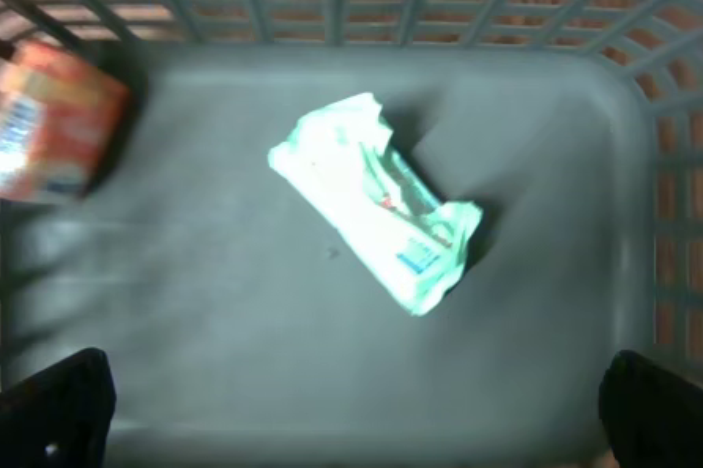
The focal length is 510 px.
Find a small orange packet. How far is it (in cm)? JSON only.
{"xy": [32, 158], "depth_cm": 24.5}
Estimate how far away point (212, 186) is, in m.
0.293
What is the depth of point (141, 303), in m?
0.289
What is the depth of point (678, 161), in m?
0.268
